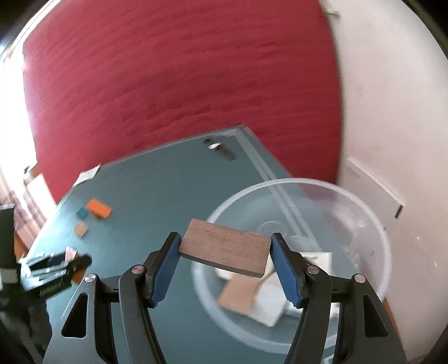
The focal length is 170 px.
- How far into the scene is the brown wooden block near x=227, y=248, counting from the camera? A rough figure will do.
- Roughly 11 cm.
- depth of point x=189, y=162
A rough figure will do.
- 45 cm from the camera.
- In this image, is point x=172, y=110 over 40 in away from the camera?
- Nope.
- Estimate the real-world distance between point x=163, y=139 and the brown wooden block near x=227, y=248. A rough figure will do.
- Estimated: 63 cm.
